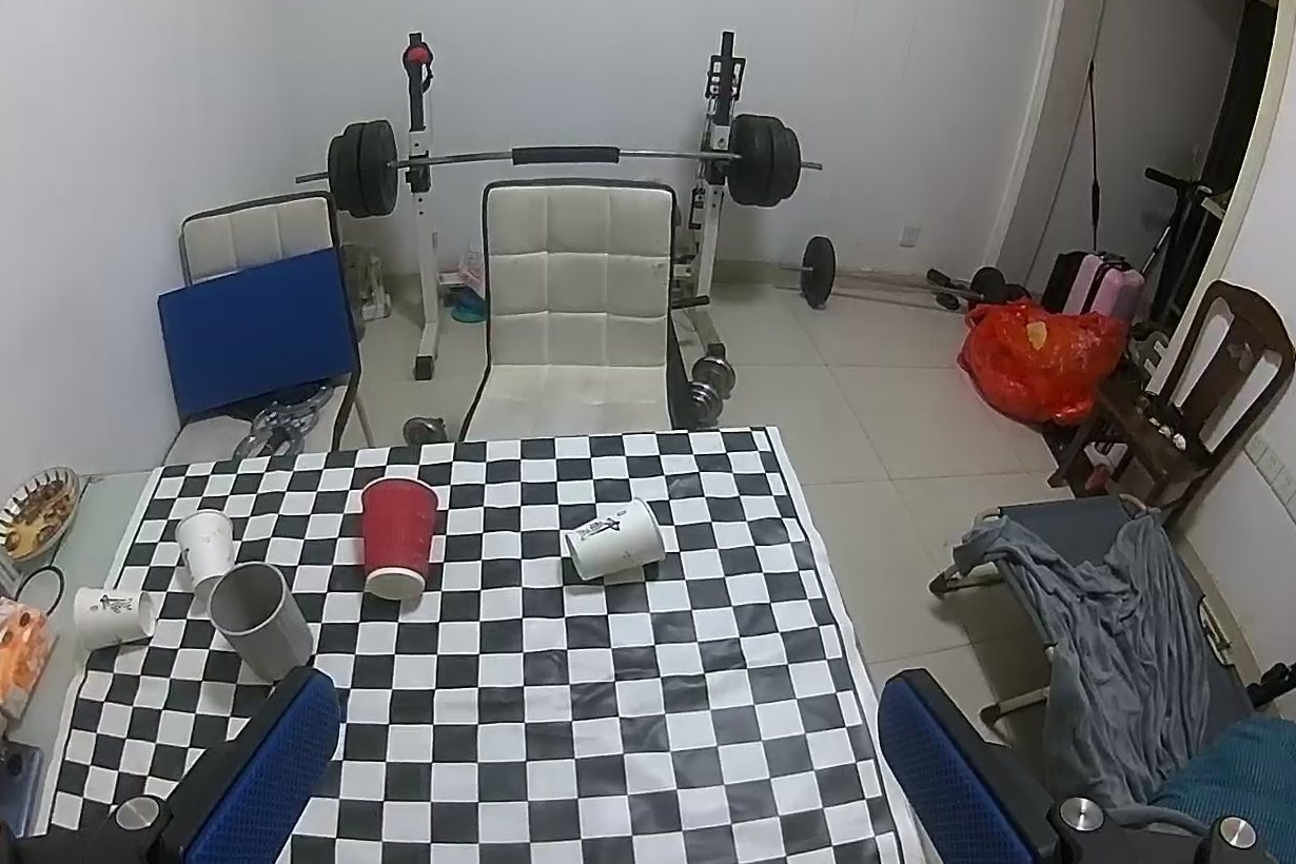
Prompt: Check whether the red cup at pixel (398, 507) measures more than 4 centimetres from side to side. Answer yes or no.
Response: yes

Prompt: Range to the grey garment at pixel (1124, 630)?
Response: about 126.5 centimetres

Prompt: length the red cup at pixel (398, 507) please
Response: about 13.9 centimetres

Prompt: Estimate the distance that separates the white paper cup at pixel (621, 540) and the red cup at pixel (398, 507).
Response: about 25.3 centimetres

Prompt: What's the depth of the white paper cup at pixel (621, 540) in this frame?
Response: about 71.4 centimetres

